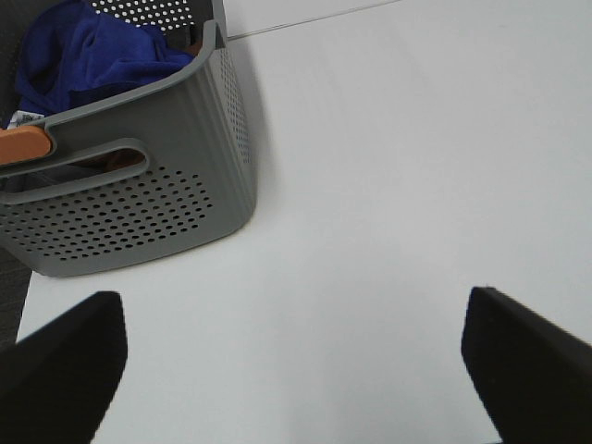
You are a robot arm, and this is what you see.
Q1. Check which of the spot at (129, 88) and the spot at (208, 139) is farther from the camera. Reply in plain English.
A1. Between the spot at (129, 88) and the spot at (208, 139), the one lying at greater depth is the spot at (129, 88).

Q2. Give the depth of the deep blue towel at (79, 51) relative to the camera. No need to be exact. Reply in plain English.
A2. In camera coordinates, the deep blue towel at (79, 51) has a depth of 540 mm.

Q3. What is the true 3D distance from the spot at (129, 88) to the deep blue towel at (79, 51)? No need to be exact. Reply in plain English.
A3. The deep blue towel at (79, 51) lies at a distance from the spot at (129, 88) of about 138 mm.

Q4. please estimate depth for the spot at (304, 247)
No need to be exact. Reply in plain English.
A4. From the viewpoint of this photo, the spot at (304, 247) is 433 mm away.

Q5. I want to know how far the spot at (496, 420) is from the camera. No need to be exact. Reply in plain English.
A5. Looking through the camera, the spot at (496, 420) is about 107 mm away.

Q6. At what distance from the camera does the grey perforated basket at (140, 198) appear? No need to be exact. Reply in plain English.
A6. The z-distance from the camera to the grey perforated basket at (140, 198) is 375 mm.

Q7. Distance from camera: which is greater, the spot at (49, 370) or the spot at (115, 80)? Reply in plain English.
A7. Of the pair the spot at (49, 370) and the spot at (115, 80), the one farther out is the spot at (115, 80).

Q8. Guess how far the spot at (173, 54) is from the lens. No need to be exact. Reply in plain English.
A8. The z-distance from the camera to the spot at (173, 54) is 573 mm.

